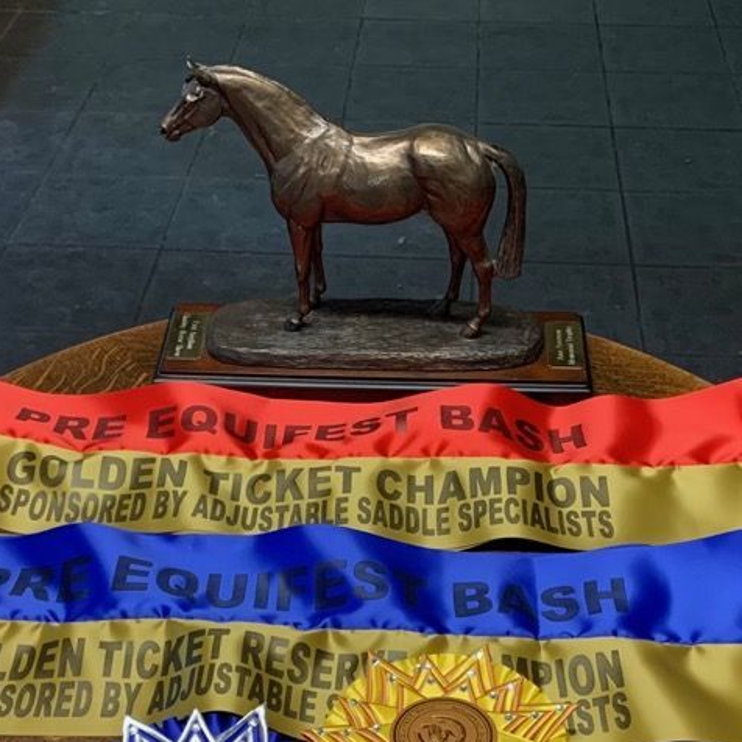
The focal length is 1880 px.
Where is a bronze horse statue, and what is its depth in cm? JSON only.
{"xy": [360, 178], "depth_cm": 139.9}
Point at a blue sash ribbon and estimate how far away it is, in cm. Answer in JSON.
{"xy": [365, 583], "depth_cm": 126.6}
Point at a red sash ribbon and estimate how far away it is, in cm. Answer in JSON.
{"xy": [392, 423], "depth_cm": 139.6}
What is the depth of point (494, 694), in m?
1.170
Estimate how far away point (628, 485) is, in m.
1.339
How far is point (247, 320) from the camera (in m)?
1.497
